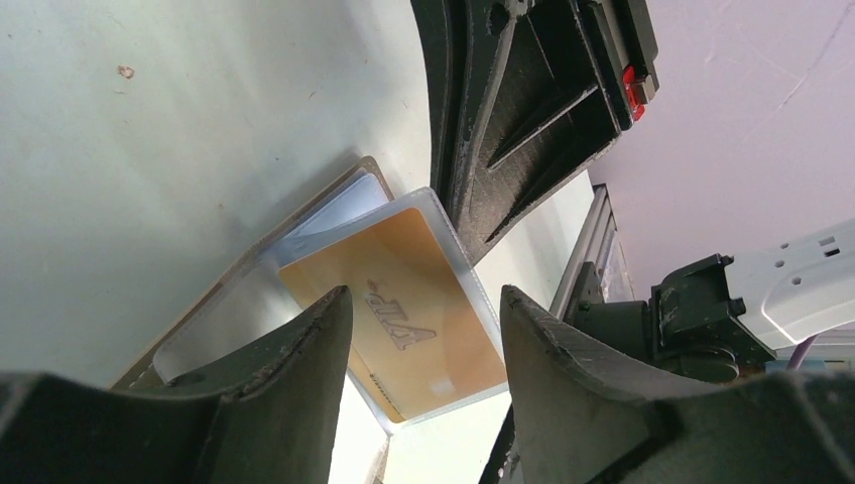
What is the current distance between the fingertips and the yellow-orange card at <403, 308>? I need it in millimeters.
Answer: about 10mm
